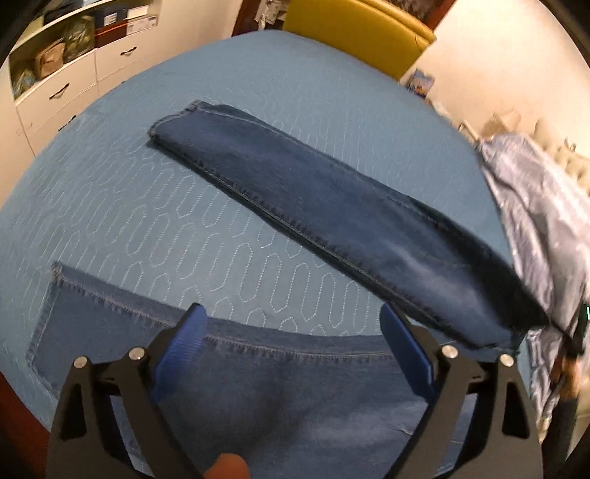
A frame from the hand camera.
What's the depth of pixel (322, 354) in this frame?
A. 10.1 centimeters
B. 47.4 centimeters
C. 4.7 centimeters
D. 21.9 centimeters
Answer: D
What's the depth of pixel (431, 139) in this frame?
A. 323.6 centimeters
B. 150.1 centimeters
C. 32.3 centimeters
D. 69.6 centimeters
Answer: D
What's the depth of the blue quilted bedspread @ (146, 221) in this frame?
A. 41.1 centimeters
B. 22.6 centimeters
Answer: B
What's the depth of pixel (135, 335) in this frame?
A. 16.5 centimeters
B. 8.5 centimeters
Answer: A
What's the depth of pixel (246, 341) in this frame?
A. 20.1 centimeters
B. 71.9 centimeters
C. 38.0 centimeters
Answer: A
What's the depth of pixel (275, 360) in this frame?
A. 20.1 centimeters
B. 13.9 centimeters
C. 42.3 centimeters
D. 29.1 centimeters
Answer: A
